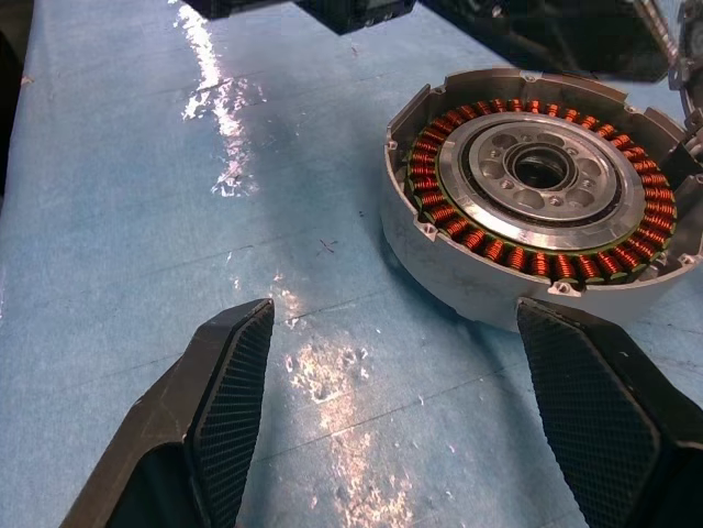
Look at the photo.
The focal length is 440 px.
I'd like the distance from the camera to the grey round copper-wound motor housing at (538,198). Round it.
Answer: 12 centimeters.
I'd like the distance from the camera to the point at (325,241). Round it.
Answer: 15 centimeters.
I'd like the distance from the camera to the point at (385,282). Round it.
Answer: 14 centimeters.
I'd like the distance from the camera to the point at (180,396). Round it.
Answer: 7 centimeters.
